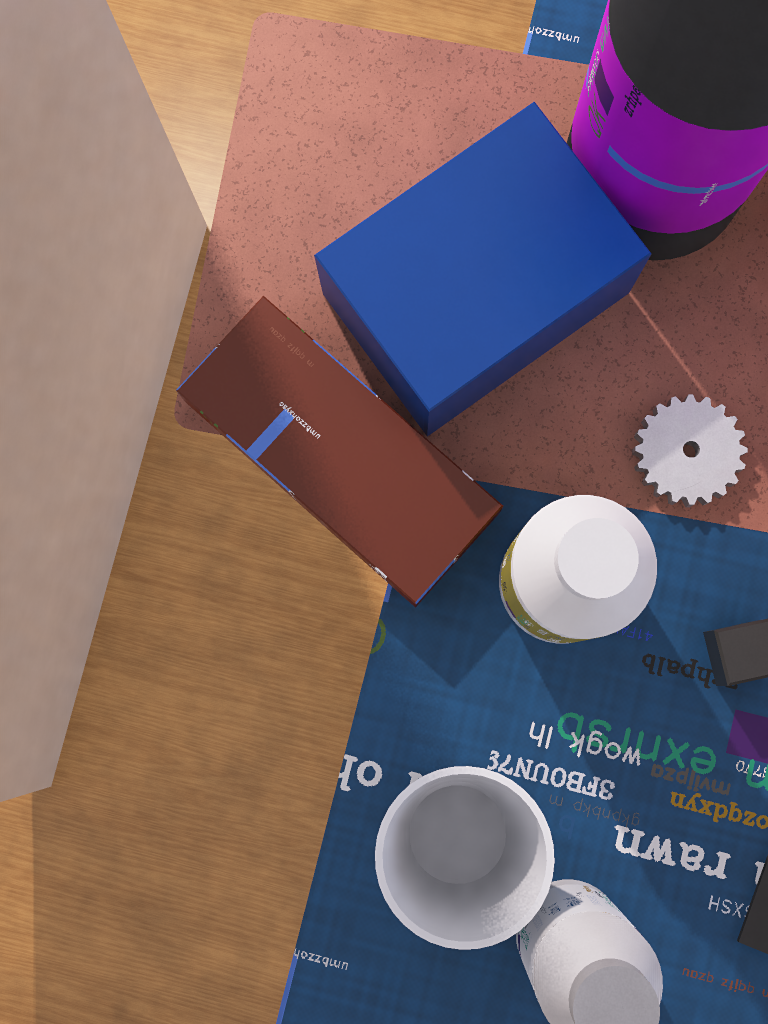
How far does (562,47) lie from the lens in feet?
2.168

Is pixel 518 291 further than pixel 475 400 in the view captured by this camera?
No

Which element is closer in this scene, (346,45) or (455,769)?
(455,769)

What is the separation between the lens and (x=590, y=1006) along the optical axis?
1.544 feet

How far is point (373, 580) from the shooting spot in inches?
53.77

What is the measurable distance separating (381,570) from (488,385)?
0.098 metres

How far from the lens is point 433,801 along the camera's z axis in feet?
2.018

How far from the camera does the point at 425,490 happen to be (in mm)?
607

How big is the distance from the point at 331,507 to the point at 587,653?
136mm

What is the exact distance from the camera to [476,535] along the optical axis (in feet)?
1.984

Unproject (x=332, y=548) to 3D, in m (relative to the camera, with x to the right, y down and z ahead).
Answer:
(-0.052, 0.037, 1.370)

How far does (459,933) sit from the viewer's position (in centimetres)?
54.2

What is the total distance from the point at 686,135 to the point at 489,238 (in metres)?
0.108

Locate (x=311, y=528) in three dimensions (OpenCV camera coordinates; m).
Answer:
(-0.073, 0.017, 1.373)

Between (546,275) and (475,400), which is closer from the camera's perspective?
(546,275)

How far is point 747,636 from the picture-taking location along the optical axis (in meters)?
0.600

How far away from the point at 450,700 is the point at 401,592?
0.190ft
